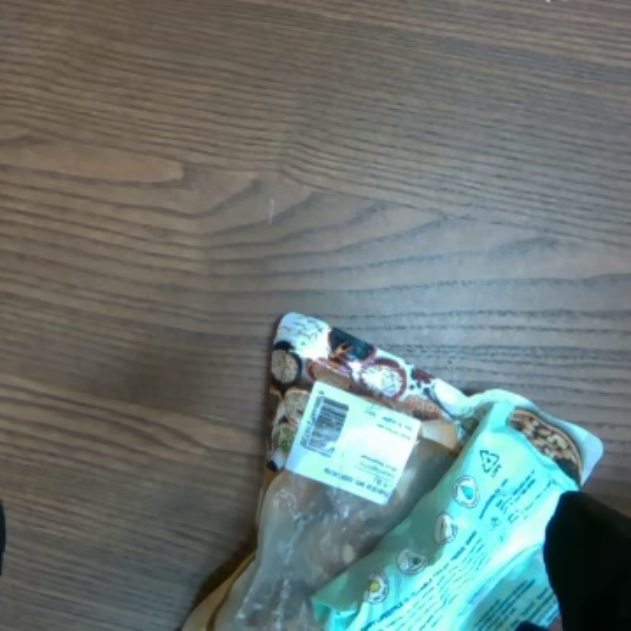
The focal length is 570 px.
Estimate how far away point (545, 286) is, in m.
0.272
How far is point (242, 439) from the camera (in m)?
0.274
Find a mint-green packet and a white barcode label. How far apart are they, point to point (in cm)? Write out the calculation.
Mint-green packet: pixel (449, 575), depth ≈ 21.9 cm
White barcode label: pixel (356, 437), depth ≈ 24.0 cm
Difference across the image ≈ 5.9 cm
Depth difference = 24.0 − 21.9 = 2.1 cm
Total distance = √(difference across the image² + depth difference²) = √(5.9² + 2.1²) = 6.3 cm
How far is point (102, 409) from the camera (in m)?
0.279
